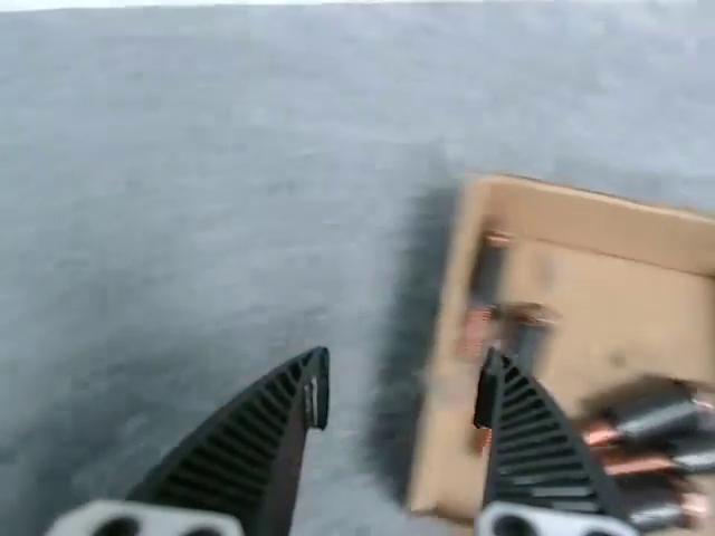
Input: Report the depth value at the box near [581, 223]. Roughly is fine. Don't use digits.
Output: twenty-four centimetres
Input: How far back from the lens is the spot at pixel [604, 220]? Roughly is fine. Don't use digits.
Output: twenty-four centimetres
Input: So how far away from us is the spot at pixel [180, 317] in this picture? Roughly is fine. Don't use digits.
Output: twenty-five centimetres
